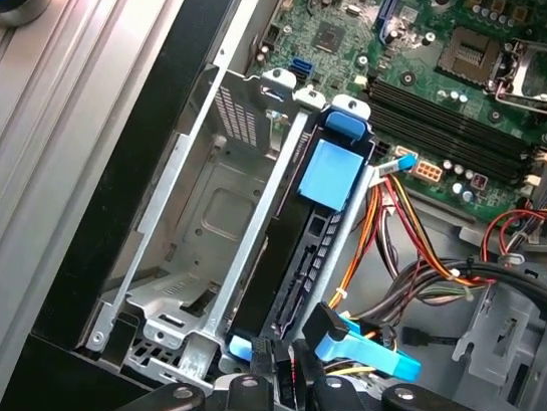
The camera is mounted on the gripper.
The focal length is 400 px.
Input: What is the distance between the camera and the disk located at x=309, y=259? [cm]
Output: Somewhere near 17.7 centimetres.
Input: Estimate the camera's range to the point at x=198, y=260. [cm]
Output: The depth is 32.3 centimetres.
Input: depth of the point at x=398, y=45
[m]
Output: 0.326 metres.
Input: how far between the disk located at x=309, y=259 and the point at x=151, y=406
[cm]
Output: Best guess: 9.7 centimetres.
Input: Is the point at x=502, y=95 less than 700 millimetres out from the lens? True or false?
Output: true
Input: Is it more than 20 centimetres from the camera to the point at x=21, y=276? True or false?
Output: true
